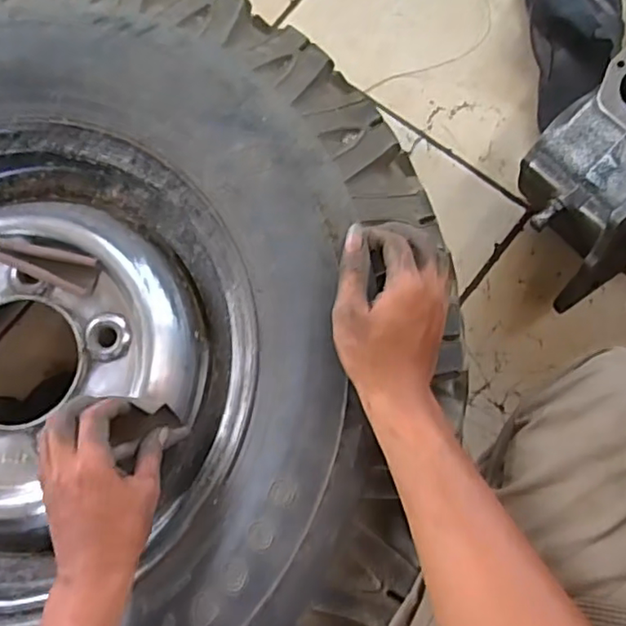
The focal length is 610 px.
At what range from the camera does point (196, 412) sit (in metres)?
0.560

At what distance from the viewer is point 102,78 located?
0.541 m

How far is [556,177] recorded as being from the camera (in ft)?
1.869

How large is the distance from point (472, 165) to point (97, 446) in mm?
505

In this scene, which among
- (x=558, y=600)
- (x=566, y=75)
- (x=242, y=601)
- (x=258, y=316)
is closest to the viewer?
(x=558, y=600)

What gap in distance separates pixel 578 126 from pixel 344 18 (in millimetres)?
339

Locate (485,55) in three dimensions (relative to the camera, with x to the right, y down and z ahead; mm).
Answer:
(205, -307, 712)

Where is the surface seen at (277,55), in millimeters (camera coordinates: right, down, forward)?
(-31, -229, 537)

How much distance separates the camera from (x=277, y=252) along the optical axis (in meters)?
0.503

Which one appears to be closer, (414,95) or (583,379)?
(583,379)

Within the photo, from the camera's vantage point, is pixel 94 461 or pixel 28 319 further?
pixel 28 319

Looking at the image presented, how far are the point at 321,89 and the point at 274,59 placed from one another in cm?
4.8

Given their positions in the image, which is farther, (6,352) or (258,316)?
(6,352)

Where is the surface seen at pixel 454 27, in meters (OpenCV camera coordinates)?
(0.170, -0.344, 0.721)

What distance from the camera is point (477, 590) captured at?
0.350 meters

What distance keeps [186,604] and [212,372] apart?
0.633 ft

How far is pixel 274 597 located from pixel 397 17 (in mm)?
652

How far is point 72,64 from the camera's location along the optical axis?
1.783 ft

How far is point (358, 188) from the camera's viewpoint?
0.515 metres

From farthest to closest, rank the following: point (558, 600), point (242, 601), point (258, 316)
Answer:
point (258, 316)
point (242, 601)
point (558, 600)

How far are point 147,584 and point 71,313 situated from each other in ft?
0.809

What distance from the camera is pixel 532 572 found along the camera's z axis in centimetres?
35.4

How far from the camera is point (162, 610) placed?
18.40 inches
